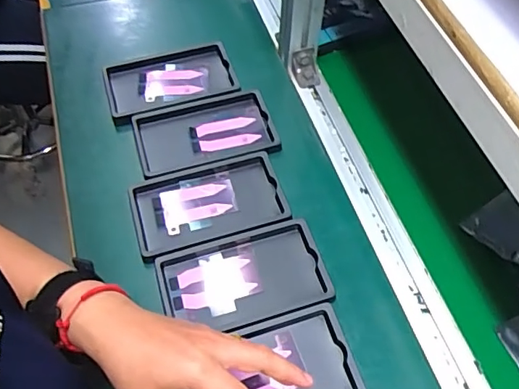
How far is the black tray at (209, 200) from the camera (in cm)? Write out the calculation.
Endpoints: (134, 225), (277, 180)
Actual size ~ 16.3 cm
Size in the image = sqrt((277 - 134)**2 + (225 - 180)**2) = 150 px
Focal length ~ 510 px
Distance from the camera = focal length * actual size / size in the image = 510 * 16.3 / 150 = 55.4 cm
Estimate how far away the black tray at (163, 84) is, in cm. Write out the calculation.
Endpoints: (107, 98), (230, 62)
Actual size ~ 16.2 cm
Size in the image = sqrt((230 - 107)**2 + (98 - 62)**2) = 128 px
Distance from the camera = focal length * actual size / size in the image = 510 * 16.2 / 128 = 64.5 cm
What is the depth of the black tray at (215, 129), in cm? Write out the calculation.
Endpoints: (137, 148), (270, 117)
Actual size ~ 16.2 cm
Size in the image = sqrt((270 - 137)**2 + (148 - 117)**2) = 137 px
Distance from the camera = focal length * actual size / size in the image = 510 * 16.2 / 137 = 60.3 cm
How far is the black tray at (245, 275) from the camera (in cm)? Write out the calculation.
Endpoints: (163, 302), (320, 258)
Actual size ~ 16.3 cm
Size in the image = sqrt((320 - 163)**2 + (302 - 258)**2) = 163 px
Distance from the camera = focal length * actual size / size in the image = 510 * 16.3 / 163 = 51.0 cm
